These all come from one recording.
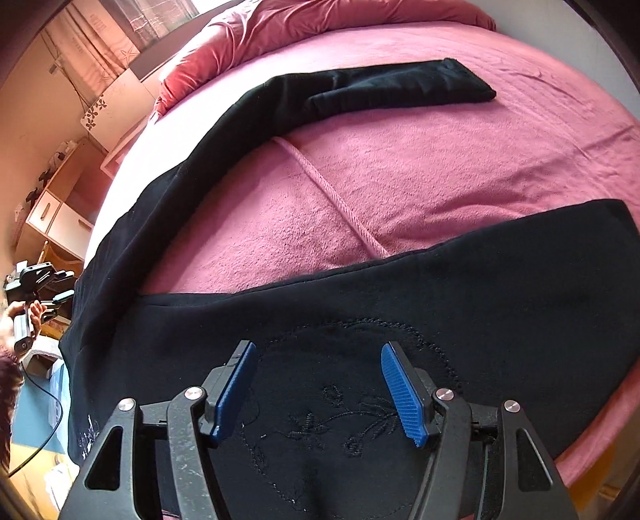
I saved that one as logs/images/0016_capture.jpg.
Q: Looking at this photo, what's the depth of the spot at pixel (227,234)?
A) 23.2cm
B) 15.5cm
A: A
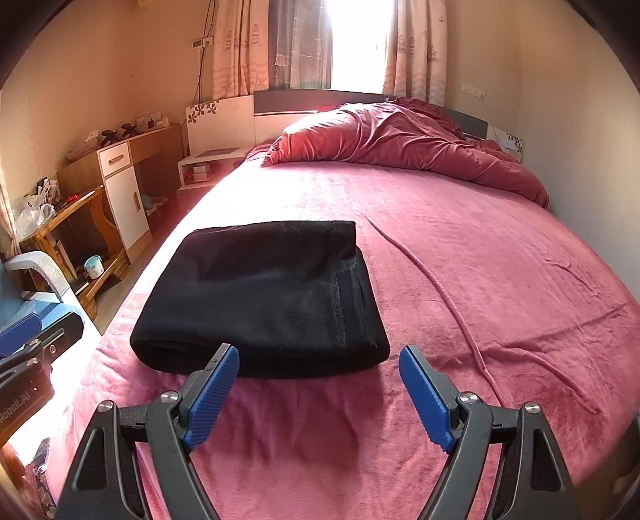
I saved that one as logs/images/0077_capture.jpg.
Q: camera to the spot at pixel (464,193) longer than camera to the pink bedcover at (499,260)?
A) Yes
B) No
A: A
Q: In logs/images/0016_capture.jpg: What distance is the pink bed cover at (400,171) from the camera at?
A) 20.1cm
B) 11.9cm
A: A
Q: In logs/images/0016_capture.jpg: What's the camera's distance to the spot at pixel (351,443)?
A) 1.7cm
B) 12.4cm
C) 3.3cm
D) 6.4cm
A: B
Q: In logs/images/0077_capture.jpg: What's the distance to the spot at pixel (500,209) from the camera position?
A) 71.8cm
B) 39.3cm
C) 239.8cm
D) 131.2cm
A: A
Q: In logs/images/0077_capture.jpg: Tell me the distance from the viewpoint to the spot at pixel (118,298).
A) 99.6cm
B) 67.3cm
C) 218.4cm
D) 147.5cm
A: A
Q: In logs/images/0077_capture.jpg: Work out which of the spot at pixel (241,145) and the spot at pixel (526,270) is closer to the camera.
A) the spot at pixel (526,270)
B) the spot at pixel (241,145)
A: A
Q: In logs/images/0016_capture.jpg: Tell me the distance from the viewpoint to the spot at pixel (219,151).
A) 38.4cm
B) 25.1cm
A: B
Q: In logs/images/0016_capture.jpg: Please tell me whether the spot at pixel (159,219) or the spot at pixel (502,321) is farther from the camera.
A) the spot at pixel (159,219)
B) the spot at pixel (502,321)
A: A
